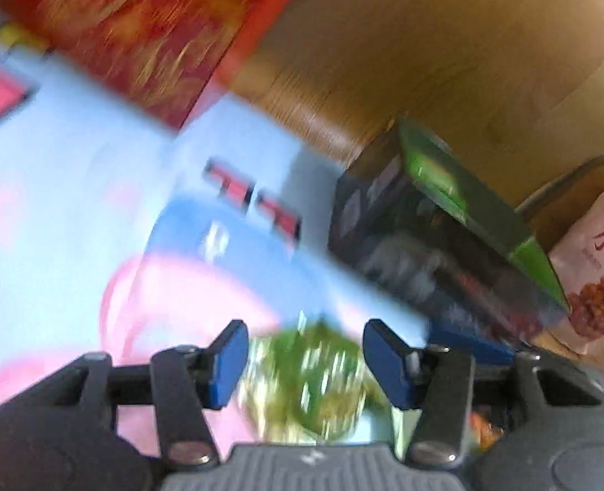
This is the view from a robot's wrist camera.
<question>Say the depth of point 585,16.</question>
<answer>Point 585,16 lies at roughly 27.3 centimeters from the camera.</answer>
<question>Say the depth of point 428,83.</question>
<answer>Point 428,83 lies at roughly 36.1 centimeters from the camera.</answer>
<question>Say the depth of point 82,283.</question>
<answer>Point 82,283 lies at roughly 17.0 centimeters from the camera.</answer>
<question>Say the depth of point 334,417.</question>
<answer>Point 334,417 lies at roughly 20.1 centimeters from the camera.</answer>
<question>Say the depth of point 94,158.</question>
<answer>Point 94,158 lies at roughly 21.5 centimeters from the camera.</answer>
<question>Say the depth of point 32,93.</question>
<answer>Point 32,93 lies at roughly 21.0 centimeters from the camera.</answer>
